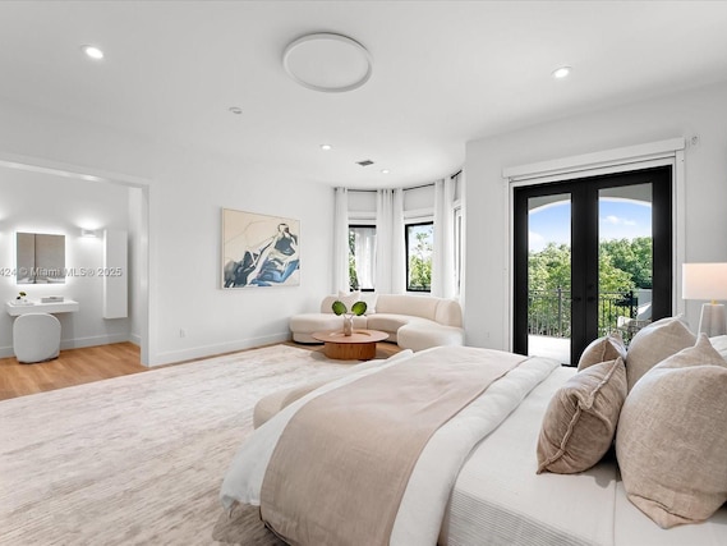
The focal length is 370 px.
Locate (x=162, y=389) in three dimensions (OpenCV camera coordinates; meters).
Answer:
(-2.02, 1.17, 3.70)

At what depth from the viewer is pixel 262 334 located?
19.5ft

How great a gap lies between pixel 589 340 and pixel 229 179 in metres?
5.08

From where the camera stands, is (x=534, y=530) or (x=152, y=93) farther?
(x=152, y=93)

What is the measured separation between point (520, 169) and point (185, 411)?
415cm

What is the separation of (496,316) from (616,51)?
8.90 ft

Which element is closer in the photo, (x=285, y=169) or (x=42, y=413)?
(x=42, y=413)

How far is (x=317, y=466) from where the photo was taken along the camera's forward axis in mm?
1374

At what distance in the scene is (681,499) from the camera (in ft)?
3.13

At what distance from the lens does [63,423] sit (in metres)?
2.88

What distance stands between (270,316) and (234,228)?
1552 mm

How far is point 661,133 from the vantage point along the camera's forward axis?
3.36 m

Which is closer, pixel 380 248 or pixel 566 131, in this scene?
pixel 566 131

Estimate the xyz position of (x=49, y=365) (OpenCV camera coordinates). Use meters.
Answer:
(-3.99, 1.17, 4.69)

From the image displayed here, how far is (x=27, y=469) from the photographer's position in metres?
2.22

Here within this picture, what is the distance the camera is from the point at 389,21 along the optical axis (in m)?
2.37

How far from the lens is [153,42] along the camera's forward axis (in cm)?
262

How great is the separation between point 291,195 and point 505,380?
5176 millimetres

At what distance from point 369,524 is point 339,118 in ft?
12.1

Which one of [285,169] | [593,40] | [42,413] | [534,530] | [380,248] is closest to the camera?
[534,530]

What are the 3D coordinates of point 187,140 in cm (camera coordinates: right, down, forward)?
(-221, -167, 461)

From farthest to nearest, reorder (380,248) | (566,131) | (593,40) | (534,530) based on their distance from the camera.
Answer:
(380,248) → (566,131) → (593,40) → (534,530)

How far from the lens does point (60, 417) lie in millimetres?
3000
